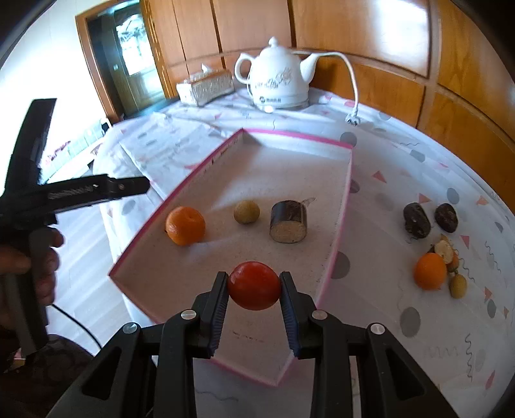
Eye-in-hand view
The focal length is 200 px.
If they were matching objects, which would take up more pixels in this wrist-camera shot, the red tomato at (254, 286) or the white electric kettle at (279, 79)?
the red tomato
With focus locked on the white electric kettle, does the red tomato at (254, 286) sit behind the focus or in front of the focus?
in front of the focus
